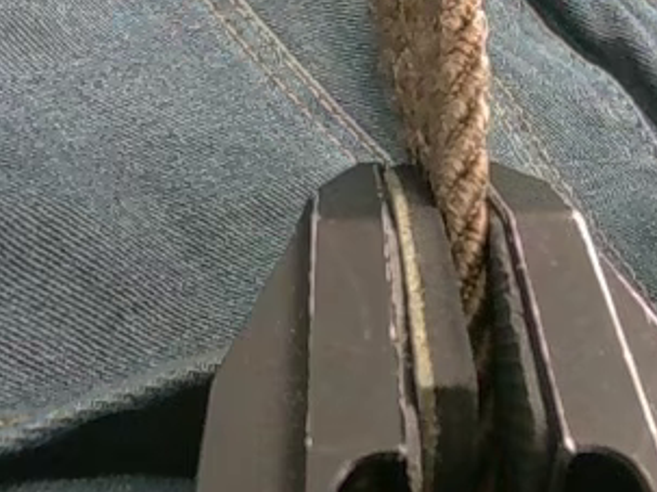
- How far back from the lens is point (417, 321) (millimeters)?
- 66 mm
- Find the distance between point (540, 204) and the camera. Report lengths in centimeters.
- 7 cm
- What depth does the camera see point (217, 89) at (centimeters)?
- 17 cm
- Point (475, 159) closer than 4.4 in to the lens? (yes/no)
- yes
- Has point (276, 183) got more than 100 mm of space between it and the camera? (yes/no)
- yes
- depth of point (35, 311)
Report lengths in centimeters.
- 13 cm
